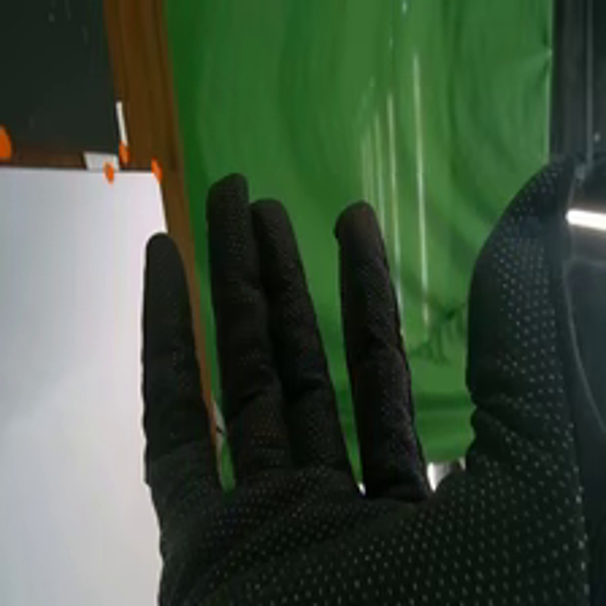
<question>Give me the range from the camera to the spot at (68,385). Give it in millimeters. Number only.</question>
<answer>239</answer>
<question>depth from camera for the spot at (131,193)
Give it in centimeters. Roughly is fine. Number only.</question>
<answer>33</answer>
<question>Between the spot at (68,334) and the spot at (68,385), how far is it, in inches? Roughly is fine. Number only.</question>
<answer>1</answer>
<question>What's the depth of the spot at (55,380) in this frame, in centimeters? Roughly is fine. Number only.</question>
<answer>23</answer>
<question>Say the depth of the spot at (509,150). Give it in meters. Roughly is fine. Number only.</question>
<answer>1.42</answer>
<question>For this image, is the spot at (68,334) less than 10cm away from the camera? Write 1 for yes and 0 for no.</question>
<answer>0</answer>
